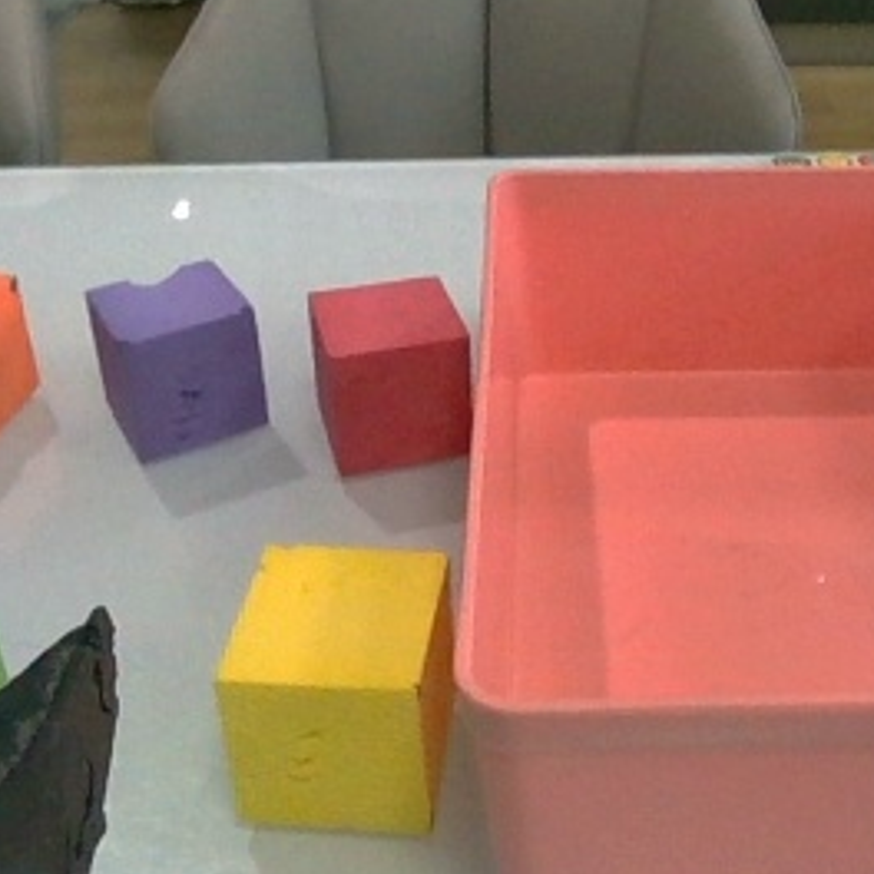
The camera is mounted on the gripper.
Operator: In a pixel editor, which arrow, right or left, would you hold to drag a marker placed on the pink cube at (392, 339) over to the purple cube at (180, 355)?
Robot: left
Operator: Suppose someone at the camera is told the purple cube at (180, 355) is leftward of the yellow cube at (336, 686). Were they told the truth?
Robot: yes
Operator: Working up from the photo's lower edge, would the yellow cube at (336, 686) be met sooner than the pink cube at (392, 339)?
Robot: yes
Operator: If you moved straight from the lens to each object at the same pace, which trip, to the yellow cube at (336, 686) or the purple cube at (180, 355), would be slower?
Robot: the purple cube
